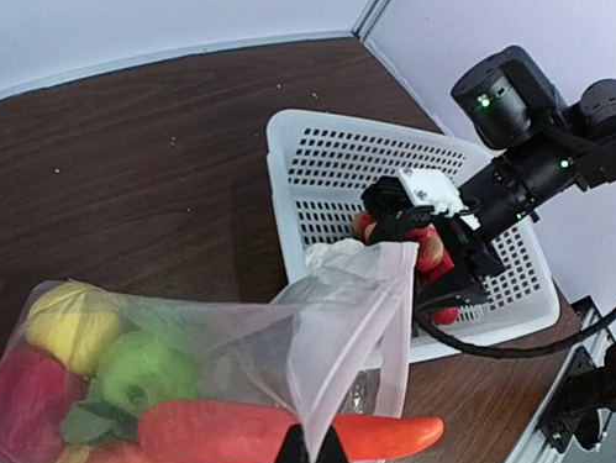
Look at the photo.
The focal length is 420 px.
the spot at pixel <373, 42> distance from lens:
0.80 meters
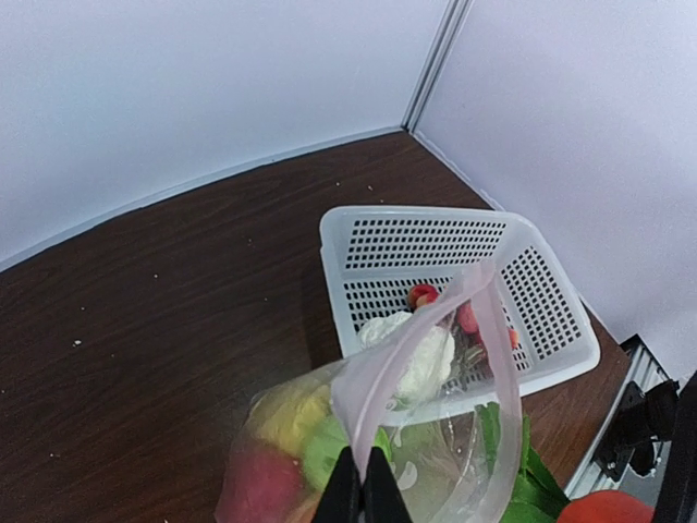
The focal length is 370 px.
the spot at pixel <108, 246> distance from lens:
0.44 meters
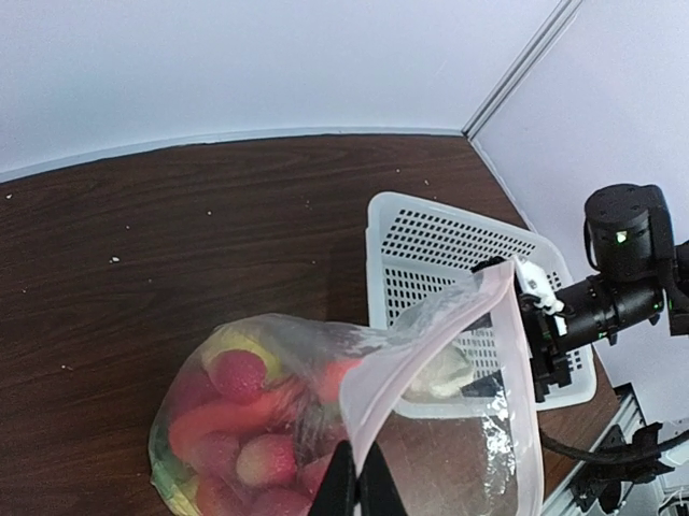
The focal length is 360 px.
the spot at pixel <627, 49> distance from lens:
0.46 meters
